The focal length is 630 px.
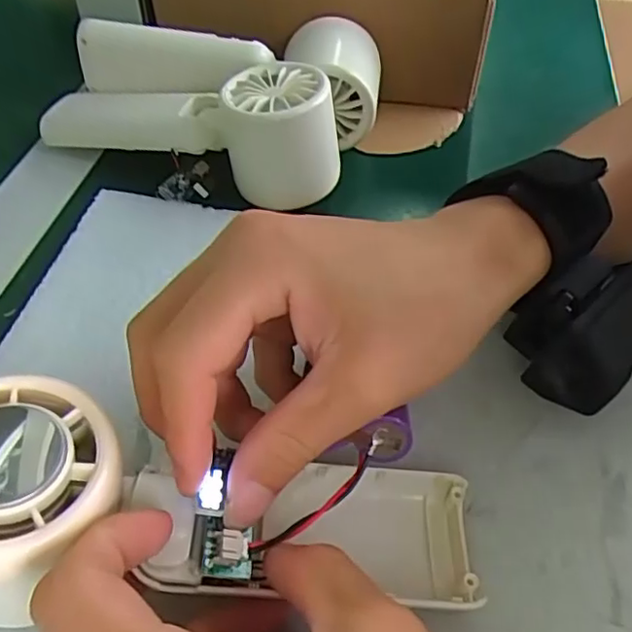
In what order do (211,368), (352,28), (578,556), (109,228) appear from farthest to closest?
(352,28) → (109,228) → (578,556) → (211,368)

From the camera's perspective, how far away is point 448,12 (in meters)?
0.353

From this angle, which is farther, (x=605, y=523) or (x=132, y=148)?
(x=132, y=148)

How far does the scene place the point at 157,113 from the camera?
0.329m

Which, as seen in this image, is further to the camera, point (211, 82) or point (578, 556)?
point (211, 82)

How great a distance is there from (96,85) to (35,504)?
0.890 ft

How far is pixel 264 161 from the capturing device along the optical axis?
305 mm

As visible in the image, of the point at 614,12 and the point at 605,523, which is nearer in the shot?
the point at 605,523

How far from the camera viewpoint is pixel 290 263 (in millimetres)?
168

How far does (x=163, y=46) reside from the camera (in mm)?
342

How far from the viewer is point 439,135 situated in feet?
1.231

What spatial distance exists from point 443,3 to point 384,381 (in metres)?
0.260

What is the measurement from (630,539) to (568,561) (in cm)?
2.4

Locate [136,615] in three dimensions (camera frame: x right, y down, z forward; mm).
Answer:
(-38, 64, 133)

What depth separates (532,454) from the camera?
232 millimetres

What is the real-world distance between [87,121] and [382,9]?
0.580 ft

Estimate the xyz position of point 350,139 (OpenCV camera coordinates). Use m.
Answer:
(0.019, -0.099, 0.352)

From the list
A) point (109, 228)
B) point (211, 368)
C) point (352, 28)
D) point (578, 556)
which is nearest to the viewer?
point (211, 368)

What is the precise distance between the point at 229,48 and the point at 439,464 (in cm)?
24.7

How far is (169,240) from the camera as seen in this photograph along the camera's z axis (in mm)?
299

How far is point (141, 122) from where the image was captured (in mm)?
331

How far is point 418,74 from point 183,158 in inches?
6.93

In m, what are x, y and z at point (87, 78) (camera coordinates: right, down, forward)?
(-0.129, -0.134, 0.354)
